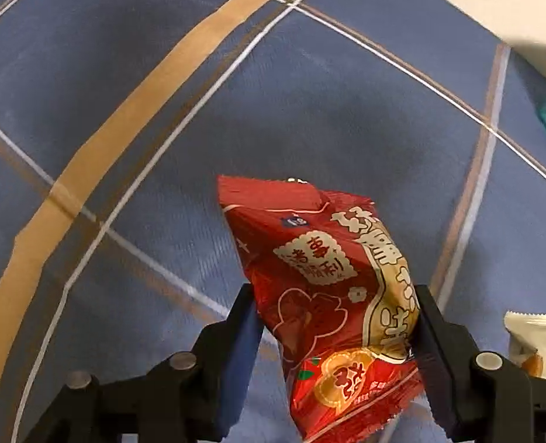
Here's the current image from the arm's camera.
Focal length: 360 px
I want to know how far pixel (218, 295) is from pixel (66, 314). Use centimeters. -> Approx. 9.0 centimeters
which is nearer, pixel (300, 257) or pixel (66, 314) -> Pixel (300, 257)
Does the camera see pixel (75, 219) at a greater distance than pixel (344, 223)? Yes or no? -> Yes
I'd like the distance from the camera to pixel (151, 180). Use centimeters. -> Approx. 20.3 centimeters
